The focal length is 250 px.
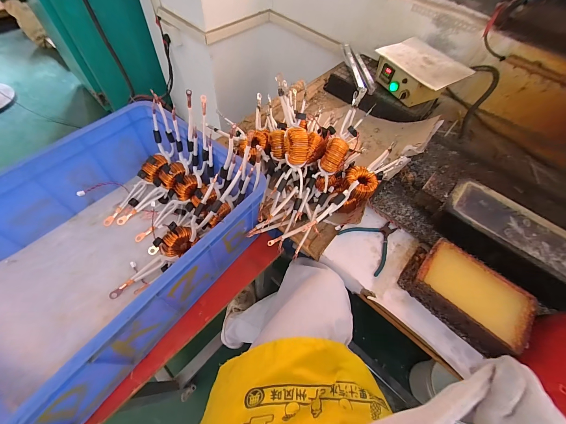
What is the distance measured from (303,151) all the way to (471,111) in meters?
0.669

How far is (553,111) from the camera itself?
80.5cm

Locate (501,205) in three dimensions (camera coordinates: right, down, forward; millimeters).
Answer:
(520, -17, 596)

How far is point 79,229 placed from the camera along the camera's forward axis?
0.624 meters

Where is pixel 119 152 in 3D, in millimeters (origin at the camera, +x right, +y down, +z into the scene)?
(-419, -154, 647)

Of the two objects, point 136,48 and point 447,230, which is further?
point 136,48

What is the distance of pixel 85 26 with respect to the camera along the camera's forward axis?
3.964 ft

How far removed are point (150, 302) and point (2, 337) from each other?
34.1 cm

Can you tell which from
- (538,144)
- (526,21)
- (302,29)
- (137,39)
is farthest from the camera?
(137,39)

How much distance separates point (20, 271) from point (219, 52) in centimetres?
104.3

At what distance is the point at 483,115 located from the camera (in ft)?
2.986

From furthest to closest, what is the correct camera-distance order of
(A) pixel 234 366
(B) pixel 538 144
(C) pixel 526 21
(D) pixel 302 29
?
1. (D) pixel 302 29
2. (B) pixel 538 144
3. (C) pixel 526 21
4. (A) pixel 234 366

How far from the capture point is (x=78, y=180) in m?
0.603

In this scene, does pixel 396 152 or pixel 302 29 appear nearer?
pixel 396 152

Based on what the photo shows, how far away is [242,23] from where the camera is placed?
1128 mm

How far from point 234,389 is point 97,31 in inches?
64.79

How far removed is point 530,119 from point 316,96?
71.9cm

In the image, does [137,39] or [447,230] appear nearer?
[447,230]

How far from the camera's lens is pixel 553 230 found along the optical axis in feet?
1.826

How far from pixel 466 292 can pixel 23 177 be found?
0.937 meters

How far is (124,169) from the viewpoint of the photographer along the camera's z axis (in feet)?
2.218

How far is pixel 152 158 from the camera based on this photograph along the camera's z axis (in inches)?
26.19

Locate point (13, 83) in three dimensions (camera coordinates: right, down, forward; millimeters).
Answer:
(-1970, -939, 1840)
